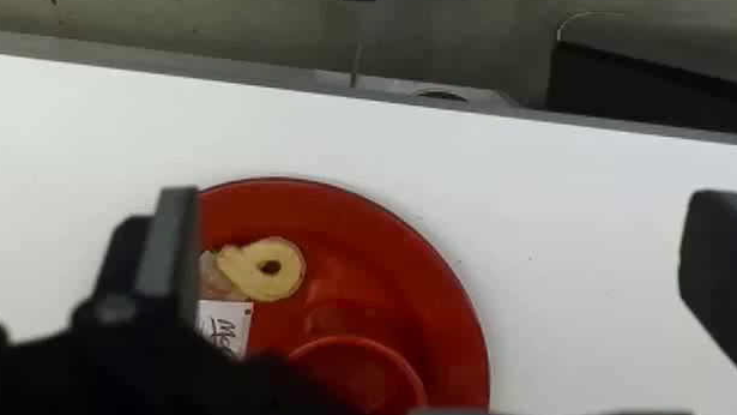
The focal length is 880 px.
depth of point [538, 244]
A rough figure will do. 57 cm
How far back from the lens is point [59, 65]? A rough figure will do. 55 cm
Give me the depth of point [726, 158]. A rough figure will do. 55 cm
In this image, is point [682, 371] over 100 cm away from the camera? no
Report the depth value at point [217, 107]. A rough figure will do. 55 cm
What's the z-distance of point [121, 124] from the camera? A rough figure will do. 56 cm
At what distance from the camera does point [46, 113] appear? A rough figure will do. 56 cm
